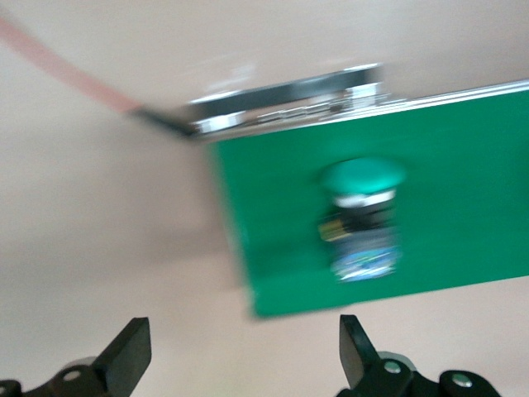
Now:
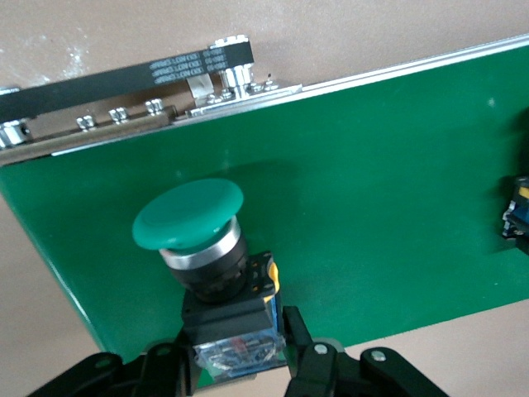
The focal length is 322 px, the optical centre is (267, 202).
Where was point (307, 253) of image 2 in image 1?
[405, 217]
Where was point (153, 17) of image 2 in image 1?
[304, 43]
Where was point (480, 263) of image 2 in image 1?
out of view
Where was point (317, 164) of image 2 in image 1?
[423, 153]
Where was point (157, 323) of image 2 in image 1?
[291, 259]
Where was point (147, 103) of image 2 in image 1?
[316, 105]
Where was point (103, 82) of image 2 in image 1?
[291, 90]
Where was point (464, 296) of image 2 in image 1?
[517, 264]
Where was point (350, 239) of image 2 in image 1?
[437, 209]
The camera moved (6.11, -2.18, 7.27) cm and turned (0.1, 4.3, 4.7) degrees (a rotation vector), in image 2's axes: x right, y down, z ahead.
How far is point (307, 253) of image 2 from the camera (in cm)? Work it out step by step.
Match in image 1: (405, 217)
Lens distortion: small
With the camera's turn undone = (405, 217) rotated by (-0.1, -4.3, -4.7) degrees = (378, 207)
Disparity in x = 378 - 307 = 71 px
Pixels from centre = 378 - 267 = 111 px
Depth = (focal length * move right - pixels from centre * move ahead) / disparity = (322 * 6.11 - 111 * 7.27) / 71 = (1967.42 - 806.97) / 71 = 1160.45 / 71 = 16.3 cm
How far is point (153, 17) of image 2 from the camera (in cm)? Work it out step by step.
Match in image 1: (304, 43)
Lens distortion: small
With the camera's turn undone = (304, 43) rotated by (-0.1, -4.3, -4.7) degrees = (267, 43)
Disparity in x = 267 - 153 = 114 px
Pixels from centre = 267 - 267 = 0 px
Depth = (focal length * move right - pixels from centre * move ahead) / disparity = (322 * 6.11 - 0 * 7.27) / 114 = (1967.42 - 0) / 114 = 1967.42 / 114 = 17.3 cm
